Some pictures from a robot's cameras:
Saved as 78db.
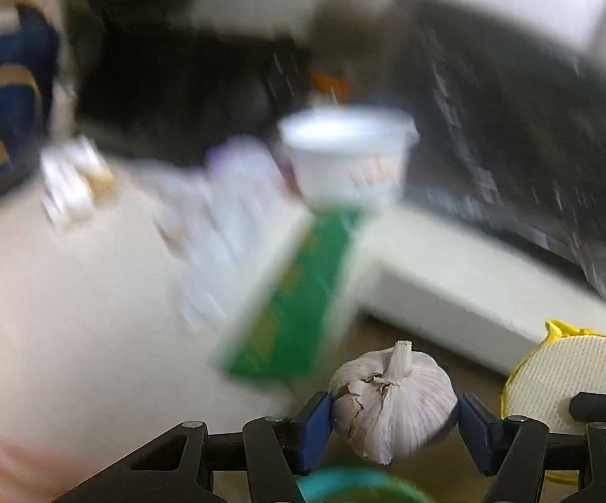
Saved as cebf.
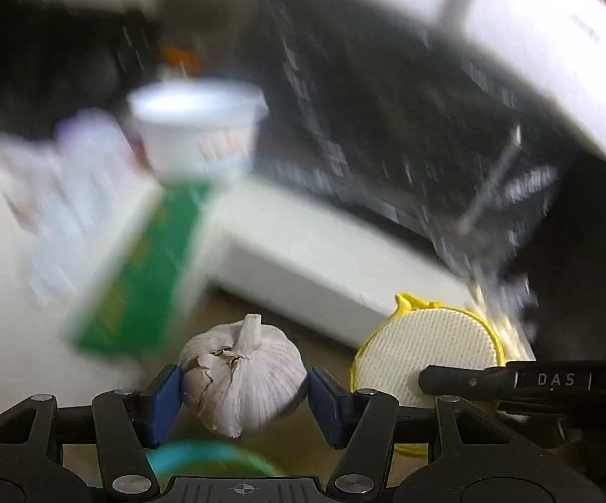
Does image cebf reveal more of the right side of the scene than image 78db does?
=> yes
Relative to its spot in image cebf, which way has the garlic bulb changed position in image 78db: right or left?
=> right
